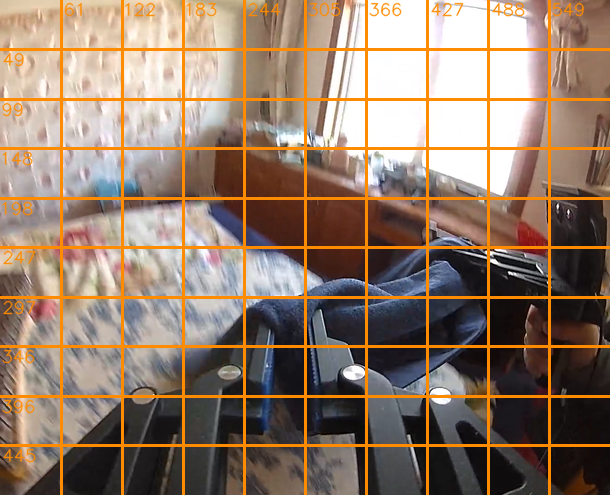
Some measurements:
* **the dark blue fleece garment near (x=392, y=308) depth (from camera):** 0.15 m
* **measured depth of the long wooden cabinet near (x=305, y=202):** 1.68 m
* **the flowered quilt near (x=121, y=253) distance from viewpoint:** 0.95 m
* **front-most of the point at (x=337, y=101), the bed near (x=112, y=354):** the bed near (x=112, y=354)
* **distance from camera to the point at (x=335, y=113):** 1.93 m
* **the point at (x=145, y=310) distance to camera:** 0.40 m
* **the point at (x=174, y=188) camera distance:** 2.03 m
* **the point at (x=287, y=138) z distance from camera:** 1.77 m
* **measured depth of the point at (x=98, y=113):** 1.35 m
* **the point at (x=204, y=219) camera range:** 1.37 m
